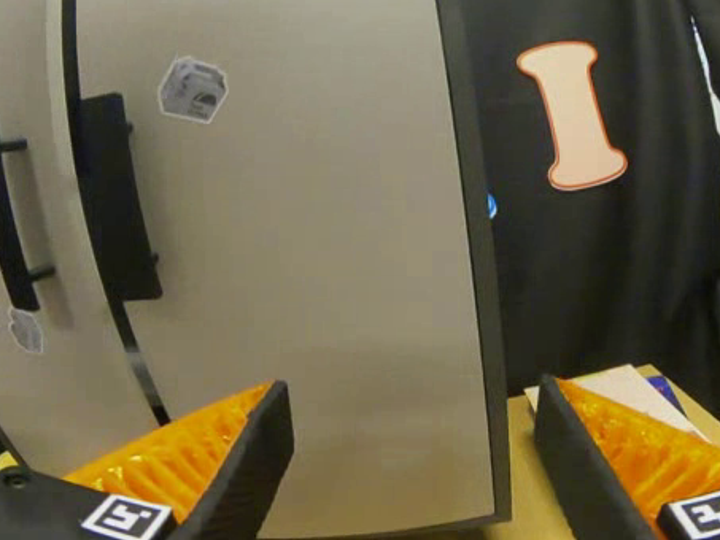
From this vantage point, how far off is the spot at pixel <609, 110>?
It's roughly 84.5 centimeters from the lens.
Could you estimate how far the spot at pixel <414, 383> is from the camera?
The camera is 35.5 centimeters from the spot at pixel <414, 383>.
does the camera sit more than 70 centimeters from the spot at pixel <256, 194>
nope
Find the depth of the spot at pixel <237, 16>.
Looks like 26.5 centimeters.
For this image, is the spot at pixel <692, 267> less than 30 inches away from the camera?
nope
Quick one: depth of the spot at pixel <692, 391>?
The depth is 99.4 centimeters.
